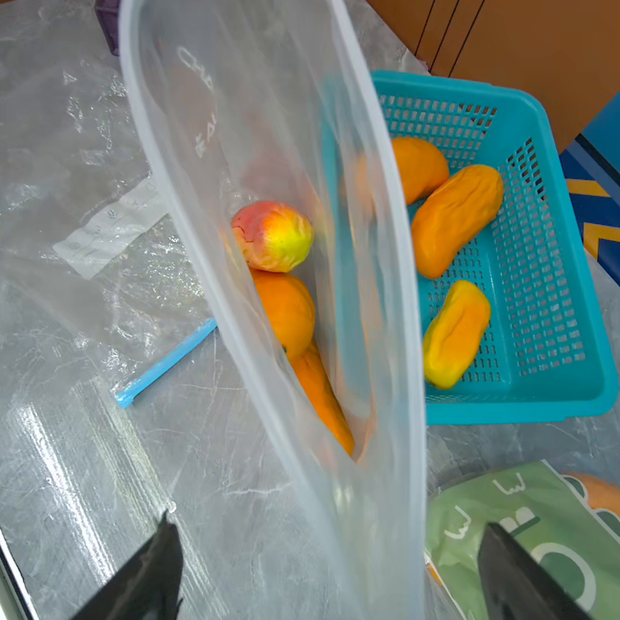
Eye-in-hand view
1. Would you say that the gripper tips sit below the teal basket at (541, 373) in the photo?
Yes.
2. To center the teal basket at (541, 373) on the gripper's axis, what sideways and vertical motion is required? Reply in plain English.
Move 22.1 cm to the right and 13.4 cm down.
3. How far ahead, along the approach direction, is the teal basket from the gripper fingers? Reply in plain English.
It's 28.1 cm.
